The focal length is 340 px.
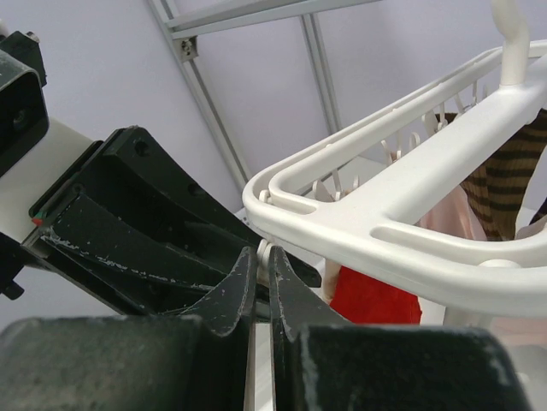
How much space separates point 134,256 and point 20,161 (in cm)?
6.5

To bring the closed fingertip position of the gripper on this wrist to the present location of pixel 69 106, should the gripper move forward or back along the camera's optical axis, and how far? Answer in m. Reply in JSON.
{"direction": "forward", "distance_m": 0.425}

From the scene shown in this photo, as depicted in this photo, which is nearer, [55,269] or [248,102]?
[55,269]

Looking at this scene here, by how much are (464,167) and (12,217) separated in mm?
211

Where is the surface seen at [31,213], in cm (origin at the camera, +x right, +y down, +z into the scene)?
(-10.3, 0.2, 14.0)

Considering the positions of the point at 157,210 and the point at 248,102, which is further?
the point at 248,102

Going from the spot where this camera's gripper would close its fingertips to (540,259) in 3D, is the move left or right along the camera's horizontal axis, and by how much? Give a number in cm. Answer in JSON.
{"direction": "right", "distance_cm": 8.2}

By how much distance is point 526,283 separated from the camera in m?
0.083

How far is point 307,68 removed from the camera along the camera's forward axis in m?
0.842

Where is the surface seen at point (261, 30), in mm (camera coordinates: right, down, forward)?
(-27, -391, 732)

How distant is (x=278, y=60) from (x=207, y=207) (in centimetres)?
70.7

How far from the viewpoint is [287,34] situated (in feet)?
2.542

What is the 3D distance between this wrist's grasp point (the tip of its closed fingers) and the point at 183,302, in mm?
50

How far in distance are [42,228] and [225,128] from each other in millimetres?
608

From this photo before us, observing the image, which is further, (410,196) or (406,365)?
(410,196)

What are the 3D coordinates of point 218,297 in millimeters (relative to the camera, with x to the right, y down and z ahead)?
(-15, 24, 91)

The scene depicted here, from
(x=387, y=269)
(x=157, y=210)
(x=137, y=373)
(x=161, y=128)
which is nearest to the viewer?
(x=137, y=373)

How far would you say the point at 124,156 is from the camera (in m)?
0.152

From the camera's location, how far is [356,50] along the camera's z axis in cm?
74.3

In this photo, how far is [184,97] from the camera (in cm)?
68.0

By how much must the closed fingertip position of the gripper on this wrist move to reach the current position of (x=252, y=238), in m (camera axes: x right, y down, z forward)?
(-0.007, -0.005, 0.021)

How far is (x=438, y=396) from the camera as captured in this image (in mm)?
30

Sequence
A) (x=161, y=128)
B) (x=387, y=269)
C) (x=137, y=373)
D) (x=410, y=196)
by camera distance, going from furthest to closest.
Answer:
(x=161, y=128) > (x=410, y=196) > (x=387, y=269) > (x=137, y=373)

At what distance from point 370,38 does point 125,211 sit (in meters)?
0.701

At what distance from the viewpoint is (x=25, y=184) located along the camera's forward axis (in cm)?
14.6

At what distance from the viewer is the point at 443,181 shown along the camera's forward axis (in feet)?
0.508

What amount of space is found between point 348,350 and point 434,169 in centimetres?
14.4
